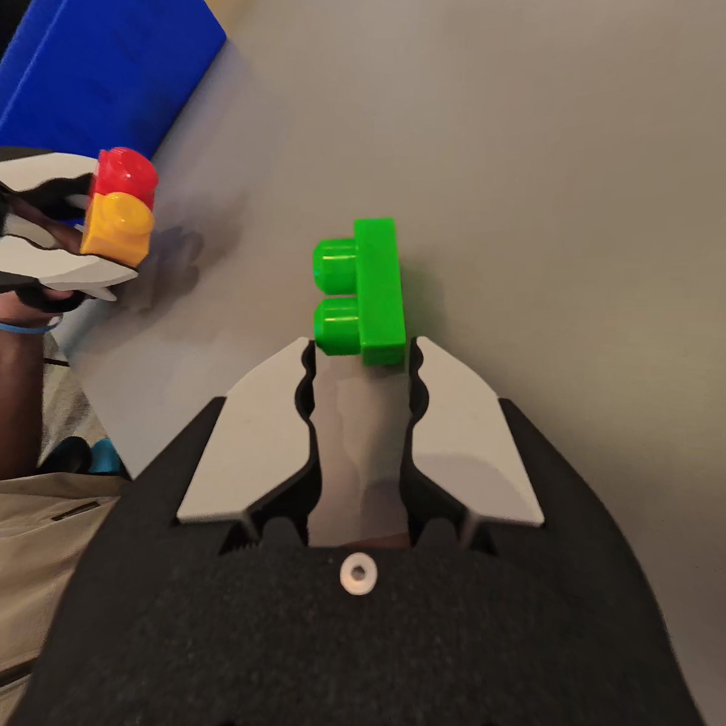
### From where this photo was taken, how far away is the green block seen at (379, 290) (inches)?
around 5.2 inches

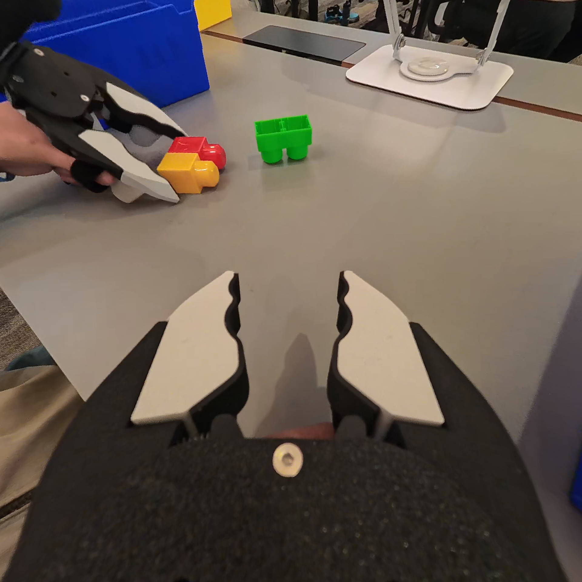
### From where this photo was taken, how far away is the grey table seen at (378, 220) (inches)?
around 9.9 inches

